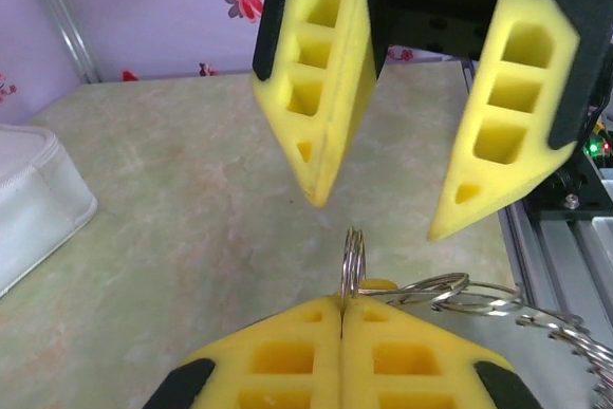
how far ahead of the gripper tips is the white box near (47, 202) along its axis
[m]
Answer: Around 0.25 m to go.
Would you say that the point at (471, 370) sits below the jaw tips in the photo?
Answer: Yes.
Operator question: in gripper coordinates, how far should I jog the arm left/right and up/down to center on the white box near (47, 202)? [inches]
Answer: You'd move 11 in left and 6 in down.
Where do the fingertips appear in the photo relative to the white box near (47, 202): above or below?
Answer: In the photo, the fingertips are below the white box near (47, 202).
